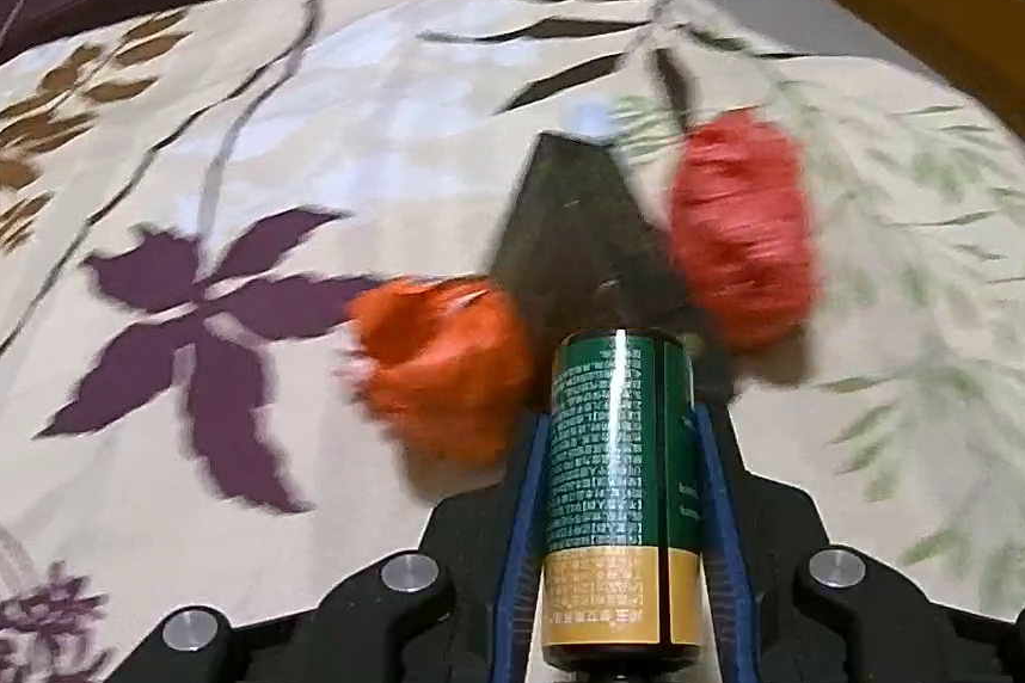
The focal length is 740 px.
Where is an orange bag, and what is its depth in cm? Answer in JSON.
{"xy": [437, 369], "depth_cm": 15.8}
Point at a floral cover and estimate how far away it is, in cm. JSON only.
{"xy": [133, 285], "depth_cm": 21.8}
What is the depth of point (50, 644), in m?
0.12
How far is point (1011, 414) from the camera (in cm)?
19.1
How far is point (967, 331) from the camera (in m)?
0.22
